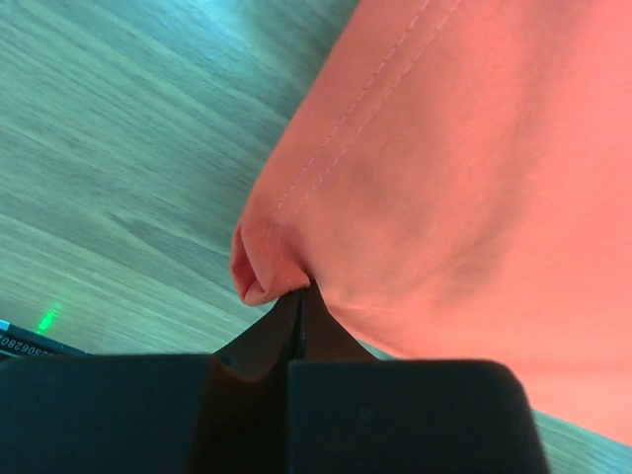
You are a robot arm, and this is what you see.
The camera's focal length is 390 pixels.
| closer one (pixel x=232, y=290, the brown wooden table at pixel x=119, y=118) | the brown wooden table at pixel x=119, y=118 |
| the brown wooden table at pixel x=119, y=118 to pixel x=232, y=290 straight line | 78 mm |
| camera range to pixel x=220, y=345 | 189 mm |
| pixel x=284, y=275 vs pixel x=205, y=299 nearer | pixel x=284, y=275 |
